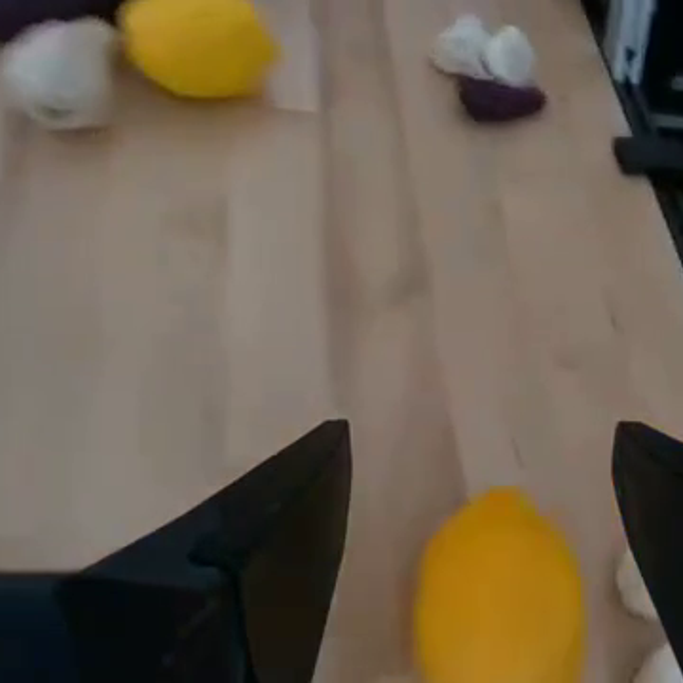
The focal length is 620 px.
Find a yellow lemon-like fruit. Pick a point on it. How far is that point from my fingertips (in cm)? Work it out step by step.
Where the fingertips would meet: at (490, 455), depth: about 11.0 cm
Yellow lemon-like fruit: at (498, 590), depth: about 18.5 cm
Forward = object depth - fingertip depth = 18.5 - 11.0 = 7.5 cm
Right of the fingertips: about 0.9 cm
Down from the fingertips: about 5.4 cm
Total distance = sqrt(forward^2 + right^2 + down^2) = sqrt(7.5^2 + 0.9^2 + 5.4^2) = 9.3 cm
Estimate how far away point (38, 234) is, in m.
0.254
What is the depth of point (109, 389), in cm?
23.2
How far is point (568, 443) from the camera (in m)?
0.272
